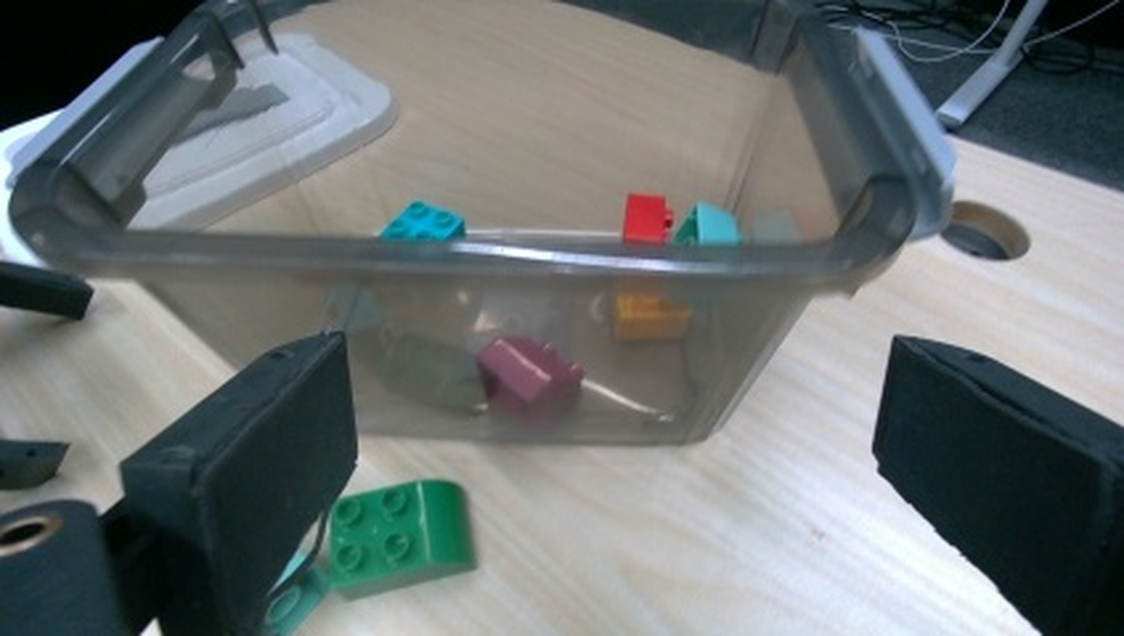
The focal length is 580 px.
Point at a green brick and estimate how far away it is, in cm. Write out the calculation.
Location: (398, 531)
Edges: (331, 552), (467, 519)
Size in pixels = √((467 - 331)² + (552 - 519)²) = 140 px
True size ≈ 4.9 cm
Depth = focal length × true size / size in pixels = 580 × 4.9 / 140 = 20.3 cm
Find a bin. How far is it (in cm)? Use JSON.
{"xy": [870, 210], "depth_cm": 14.2}
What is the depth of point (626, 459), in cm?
24.2
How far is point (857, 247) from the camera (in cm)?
13.4
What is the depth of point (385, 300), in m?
0.16
